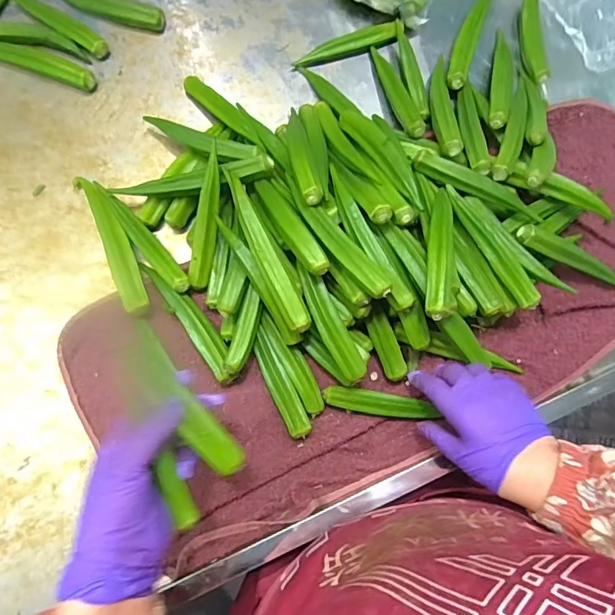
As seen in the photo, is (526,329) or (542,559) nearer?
(542,559)

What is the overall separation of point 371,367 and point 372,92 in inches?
12.37

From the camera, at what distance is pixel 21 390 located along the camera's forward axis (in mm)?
440

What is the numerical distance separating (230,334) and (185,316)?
0.153ft

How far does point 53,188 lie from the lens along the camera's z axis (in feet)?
1.58

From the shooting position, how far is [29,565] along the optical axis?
1.334 ft

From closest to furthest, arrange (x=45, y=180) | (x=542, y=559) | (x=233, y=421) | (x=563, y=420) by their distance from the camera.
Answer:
(x=542, y=559)
(x=233, y=421)
(x=45, y=180)
(x=563, y=420)

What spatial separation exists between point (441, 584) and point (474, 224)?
1.042 feet

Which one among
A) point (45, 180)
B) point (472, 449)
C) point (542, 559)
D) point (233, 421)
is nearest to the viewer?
point (542, 559)

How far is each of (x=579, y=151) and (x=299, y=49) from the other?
13.38 inches

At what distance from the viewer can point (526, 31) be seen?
1.707ft

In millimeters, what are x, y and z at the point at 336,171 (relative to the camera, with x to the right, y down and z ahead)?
(28, -130, 432)

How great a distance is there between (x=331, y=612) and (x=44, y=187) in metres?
0.49

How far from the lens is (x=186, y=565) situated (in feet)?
1.31

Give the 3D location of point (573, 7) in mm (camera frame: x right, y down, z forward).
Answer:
(308, -347, 521)

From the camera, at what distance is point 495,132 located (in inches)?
19.05

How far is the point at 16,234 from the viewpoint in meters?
0.48

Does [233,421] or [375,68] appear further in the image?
[375,68]

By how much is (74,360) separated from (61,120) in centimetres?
27.1

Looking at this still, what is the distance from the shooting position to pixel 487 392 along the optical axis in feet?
1.21

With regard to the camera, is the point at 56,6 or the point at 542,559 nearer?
the point at 542,559

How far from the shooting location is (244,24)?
530 mm

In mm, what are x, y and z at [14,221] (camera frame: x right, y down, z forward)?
(-312, -92, 479)
